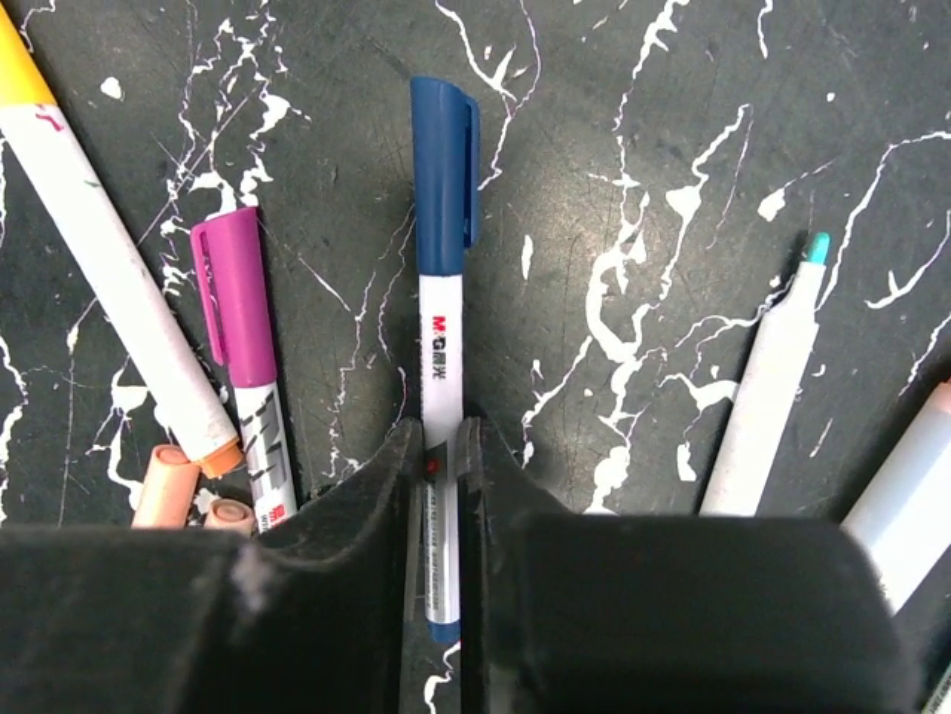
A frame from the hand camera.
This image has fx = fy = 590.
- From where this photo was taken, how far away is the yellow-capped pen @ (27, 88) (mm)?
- Roughly 124mm.
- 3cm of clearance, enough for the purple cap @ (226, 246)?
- Yes.
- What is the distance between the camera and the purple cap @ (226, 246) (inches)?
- Roughly 5.1in.
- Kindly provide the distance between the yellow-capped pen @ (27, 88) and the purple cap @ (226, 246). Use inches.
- Roughly 2.1in.
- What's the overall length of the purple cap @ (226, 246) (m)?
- Roughly 0.039m.
